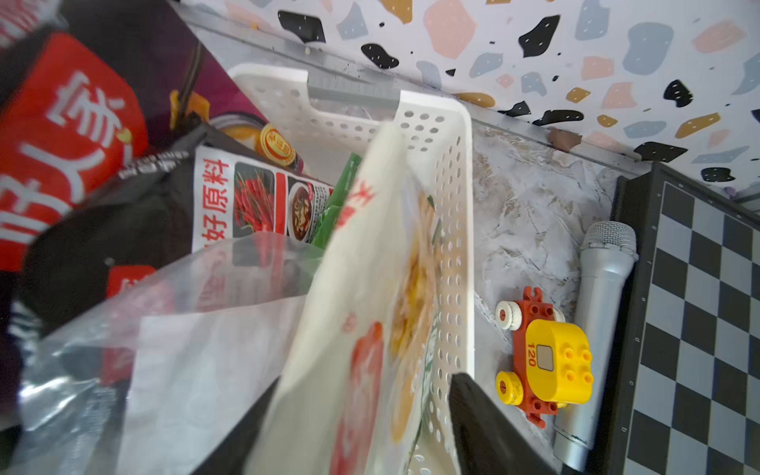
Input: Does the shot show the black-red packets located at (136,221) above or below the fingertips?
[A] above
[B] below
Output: A
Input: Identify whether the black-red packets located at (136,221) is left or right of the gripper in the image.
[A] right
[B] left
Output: B
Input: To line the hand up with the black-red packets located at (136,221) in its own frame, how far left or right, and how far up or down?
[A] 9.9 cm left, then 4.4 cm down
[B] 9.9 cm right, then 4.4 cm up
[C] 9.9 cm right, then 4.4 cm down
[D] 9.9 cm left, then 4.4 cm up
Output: D
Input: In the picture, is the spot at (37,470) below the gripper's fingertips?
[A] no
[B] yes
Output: B
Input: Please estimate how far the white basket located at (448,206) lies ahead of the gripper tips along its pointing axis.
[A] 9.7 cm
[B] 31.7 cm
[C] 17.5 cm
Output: C
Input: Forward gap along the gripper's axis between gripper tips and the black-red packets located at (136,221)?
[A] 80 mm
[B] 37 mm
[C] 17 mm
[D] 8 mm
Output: B
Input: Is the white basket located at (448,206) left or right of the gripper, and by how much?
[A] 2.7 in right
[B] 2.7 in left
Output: A
